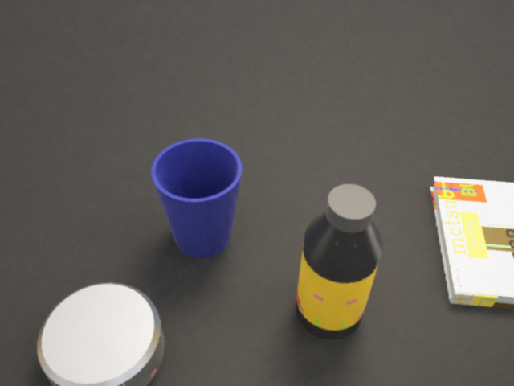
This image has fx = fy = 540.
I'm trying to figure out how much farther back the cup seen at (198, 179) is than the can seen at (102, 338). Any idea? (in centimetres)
approximately 9.4 centimetres
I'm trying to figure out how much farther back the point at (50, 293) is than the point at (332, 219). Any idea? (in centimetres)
approximately 10.1 centimetres
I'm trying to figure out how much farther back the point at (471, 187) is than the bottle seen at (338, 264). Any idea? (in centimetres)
approximately 15.9 centimetres
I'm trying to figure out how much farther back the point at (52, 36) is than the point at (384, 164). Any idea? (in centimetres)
approximately 15.4 centimetres
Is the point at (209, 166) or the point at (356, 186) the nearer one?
the point at (356, 186)
